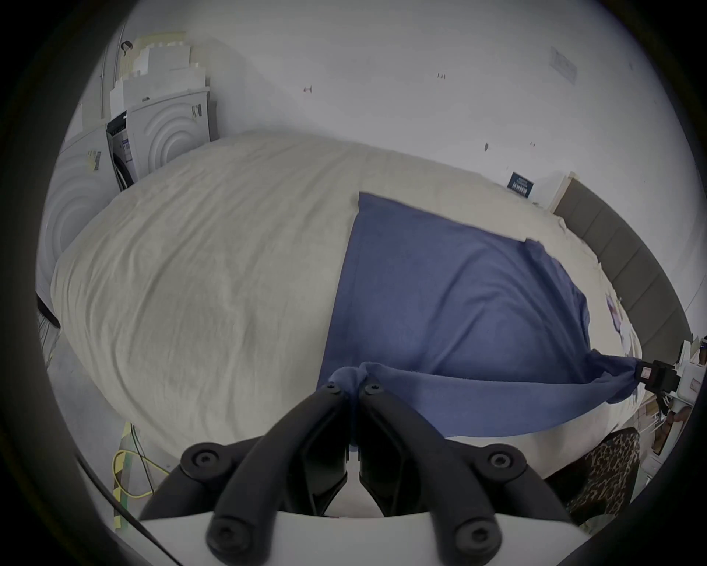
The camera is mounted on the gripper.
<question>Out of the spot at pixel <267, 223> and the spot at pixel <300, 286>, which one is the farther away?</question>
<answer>The spot at pixel <267, 223> sits farther back.</answer>
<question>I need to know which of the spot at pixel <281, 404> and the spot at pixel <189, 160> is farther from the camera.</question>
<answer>My answer is the spot at pixel <189, 160>.</answer>
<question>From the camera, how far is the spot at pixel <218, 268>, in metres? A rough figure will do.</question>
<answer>It's about 0.25 m away.</answer>
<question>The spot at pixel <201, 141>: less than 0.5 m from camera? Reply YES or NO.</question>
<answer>NO</answer>
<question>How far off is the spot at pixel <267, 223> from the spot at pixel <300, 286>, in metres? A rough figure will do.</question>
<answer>approx 0.15 m</answer>
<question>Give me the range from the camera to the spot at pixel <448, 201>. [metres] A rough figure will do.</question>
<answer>It's roughly 0.51 m from the lens.</answer>
